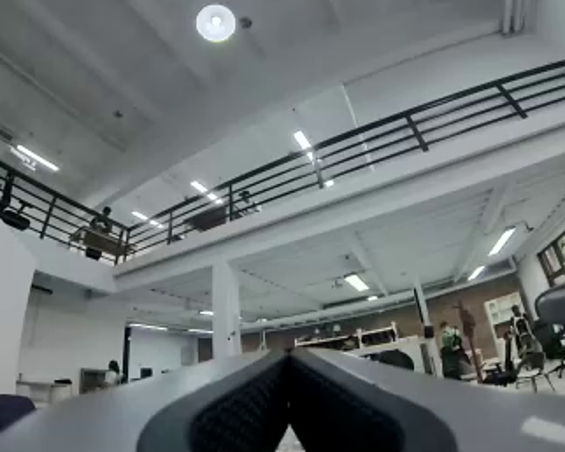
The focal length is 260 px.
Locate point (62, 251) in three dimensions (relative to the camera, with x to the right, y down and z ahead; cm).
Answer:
(-342.7, 41.3, 344.5)

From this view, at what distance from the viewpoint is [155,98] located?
5.14m

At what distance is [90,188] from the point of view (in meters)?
6.43

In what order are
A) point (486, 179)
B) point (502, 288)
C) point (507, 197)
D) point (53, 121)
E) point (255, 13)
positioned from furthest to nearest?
point (502, 288) → point (53, 121) → point (255, 13) → point (507, 197) → point (486, 179)

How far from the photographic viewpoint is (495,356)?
5438 mm

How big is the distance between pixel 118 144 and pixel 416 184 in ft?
21.66

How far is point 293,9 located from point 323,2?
542 mm

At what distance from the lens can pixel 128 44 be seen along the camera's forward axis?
4.04 m

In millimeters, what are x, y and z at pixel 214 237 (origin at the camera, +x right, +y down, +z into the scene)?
(-854, 145, 3287)

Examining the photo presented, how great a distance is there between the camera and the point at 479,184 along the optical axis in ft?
7.32

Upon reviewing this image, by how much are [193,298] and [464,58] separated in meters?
6.76

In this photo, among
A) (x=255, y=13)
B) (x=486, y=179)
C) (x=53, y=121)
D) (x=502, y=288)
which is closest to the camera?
(x=486, y=179)

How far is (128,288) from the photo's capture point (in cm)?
393.5

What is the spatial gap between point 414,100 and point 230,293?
363.2 cm

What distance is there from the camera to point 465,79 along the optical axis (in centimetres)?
304.2

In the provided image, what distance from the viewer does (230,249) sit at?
319.9 cm

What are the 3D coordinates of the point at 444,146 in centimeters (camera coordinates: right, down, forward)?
(166.3, -81.7, 238.8)

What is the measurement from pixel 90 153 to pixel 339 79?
619.0 cm

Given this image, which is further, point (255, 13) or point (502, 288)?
point (502, 288)

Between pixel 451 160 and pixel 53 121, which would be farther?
pixel 53 121

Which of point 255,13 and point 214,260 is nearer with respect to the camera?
point 214,260

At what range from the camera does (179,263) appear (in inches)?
139.00

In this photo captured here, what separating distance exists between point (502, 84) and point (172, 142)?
19.133ft
